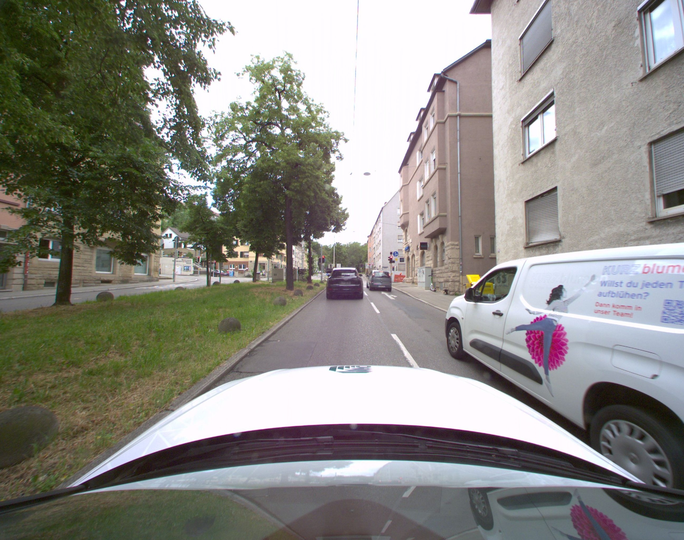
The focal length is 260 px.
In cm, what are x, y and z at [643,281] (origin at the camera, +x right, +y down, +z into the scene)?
(213, 9, 184)

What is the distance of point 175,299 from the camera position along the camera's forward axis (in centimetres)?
980

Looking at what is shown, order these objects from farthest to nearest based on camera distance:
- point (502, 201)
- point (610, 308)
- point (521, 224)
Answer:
point (502, 201) > point (521, 224) > point (610, 308)

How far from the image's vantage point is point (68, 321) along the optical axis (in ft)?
18.5

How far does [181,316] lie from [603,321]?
7.85 meters

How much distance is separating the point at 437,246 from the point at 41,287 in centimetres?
2576

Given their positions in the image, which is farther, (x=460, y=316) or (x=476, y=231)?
(x=476, y=231)

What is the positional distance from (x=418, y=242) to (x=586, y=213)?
17254mm

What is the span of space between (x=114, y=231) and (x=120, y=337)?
590 centimetres

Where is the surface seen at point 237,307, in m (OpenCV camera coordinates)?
(-3.54, 1.24, 8.29)

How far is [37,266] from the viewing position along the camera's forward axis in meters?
15.2

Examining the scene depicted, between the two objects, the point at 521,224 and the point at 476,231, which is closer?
the point at 521,224

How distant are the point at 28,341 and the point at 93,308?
368cm

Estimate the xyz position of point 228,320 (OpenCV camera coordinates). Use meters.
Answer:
(-2.63, 1.14, 5.71)

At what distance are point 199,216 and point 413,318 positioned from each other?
13642 mm

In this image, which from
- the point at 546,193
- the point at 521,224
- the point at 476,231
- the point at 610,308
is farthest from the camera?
the point at 476,231

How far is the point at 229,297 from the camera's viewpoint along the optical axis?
35.5ft

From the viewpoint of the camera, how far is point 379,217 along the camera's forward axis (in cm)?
5689

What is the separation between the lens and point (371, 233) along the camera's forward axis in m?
74.0

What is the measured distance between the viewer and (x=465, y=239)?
645 inches

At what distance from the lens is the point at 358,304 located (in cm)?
1124

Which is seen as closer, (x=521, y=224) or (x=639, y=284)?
(x=639, y=284)

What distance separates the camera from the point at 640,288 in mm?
1836
